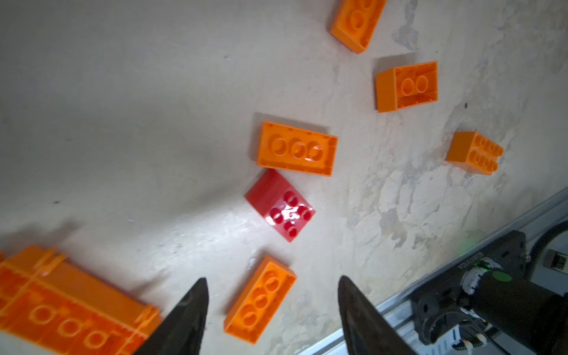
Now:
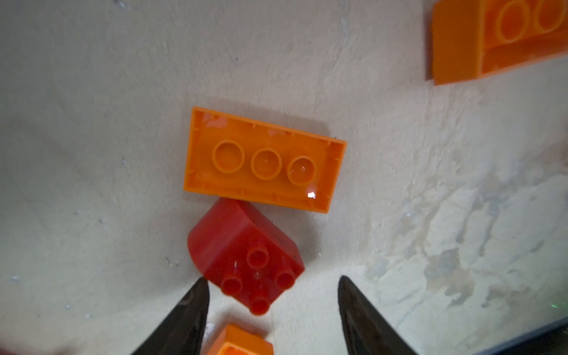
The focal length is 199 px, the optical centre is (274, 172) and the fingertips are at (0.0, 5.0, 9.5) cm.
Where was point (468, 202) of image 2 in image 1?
[399, 179]
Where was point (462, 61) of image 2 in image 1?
[389, 102]
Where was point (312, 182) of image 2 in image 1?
[322, 159]
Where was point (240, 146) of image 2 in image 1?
[287, 139]
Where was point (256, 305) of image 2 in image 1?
[289, 234]
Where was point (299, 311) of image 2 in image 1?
[308, 250]
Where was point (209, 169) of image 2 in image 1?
[268, 152]
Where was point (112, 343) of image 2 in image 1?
[186, 273]
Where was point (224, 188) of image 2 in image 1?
[277, 163]
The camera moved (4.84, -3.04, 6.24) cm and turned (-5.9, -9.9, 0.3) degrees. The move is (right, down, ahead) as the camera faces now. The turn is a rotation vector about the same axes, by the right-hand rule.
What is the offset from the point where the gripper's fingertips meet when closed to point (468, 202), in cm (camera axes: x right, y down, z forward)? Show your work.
Match in image 1: (399, 179)
Lens distortion: small
With the camera's turn undone = (399, 179) rotated by (5.9, 9.9, -0.3) degrees = (454, 157)
Shift in y = 157 - 202 = -45 px
Pixels from centre = 157 - 172 = -15 px
Depth = (focal length * move down - pixels from centre * move ahead) / shift = (199 * (-3.04) - (-15) * 6.24) / (-45) = (-604.96 - (-93.6)) / (-45) = -511.36 / (-45) = 11.4 cm
Right of the camera = (x - centre x) * depth / focal length = (468 - 274) * 11.4 / 199 = 11.1 cm
Down from the camera = (y - centre y) * depth / focal length = (202 - 172) * 11.4 / 199 = 1.7 cm
Offset = (right, down, depth) - fingertips = (11.1, 1.7, 11.4) - (0.0, 5.0, 9.5) = (11.1, -3.3, 1.9) cm
Between the fingers? no
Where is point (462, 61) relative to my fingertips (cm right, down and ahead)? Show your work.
Match in image 1: (389, 102)
Lens distortion: small
With the camera's turn undone = (389, 102) rotated by (5.9, 9.9, -0.3) degrees = (447, 66)
Shift in x = 447 - 462 = -15 px
Pixels from centre = 447 - 274 = 173 px
Depth = (focal length * move right - pixels from centre * move ahead) / shift = (199 * 4.84 - 173 * 6.24) / (-15) = (963.16 - 1079.52) / (-15) = -116.36 / (-15) = 7.8 cm
Right of the camera: about 7.4 cm
Down from the camera: about -4.1 cm
Offset = (right, down, depth) - fingertips = (7.4, -4.1, 7.8) - (0.0, 5.0, 9.5) = (7.4, -9.1, -1.7) cm
Between the fingers? no
